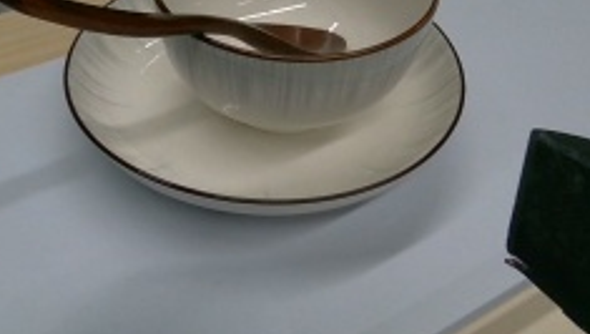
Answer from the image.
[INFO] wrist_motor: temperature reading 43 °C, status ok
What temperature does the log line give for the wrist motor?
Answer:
43 °C
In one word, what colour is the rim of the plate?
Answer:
Brown
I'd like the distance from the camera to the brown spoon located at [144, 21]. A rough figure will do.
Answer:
159 mm
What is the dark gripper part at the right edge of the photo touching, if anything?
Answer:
It does not appear to be touching or holding anything.
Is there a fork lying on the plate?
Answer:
No, there is no fork on the plate.
